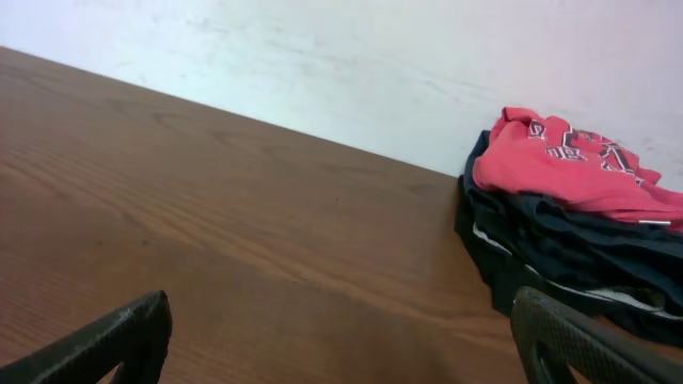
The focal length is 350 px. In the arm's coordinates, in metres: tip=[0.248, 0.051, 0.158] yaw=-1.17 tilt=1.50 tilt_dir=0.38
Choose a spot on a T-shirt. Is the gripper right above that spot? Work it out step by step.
T-shirt: at (566, 164)
Going straight down, the gripper lands: below the picture
Error right in the picture ≈ 0.259 m
Error up in the picture ≈ 0.278 m
Picture right, in the arm's axes = (cos(yaw), sin(yaw)) = (cos(-1.17), sin(-1.17)) = (0.390, -0.921)
Picture up, in the arm's axes = (-sin(yaw), cos(yaw)) = (0.921, 0.390)
Move = error right · picture right + error up · picture up = 0.259 · (0.390, -0.921) + 0.278 · (0.921, 0.390) = (0.357, -0.130) m
New position = tip + move = (0.248, 0.051) + (0.357, -0.130) = (0.605, -0.079) m
Length of the move = √(0.357² + (-0.130)²) = 0.380 m
Lined up (within 0.02 m)? 0.380 ≥ 0.02, so no
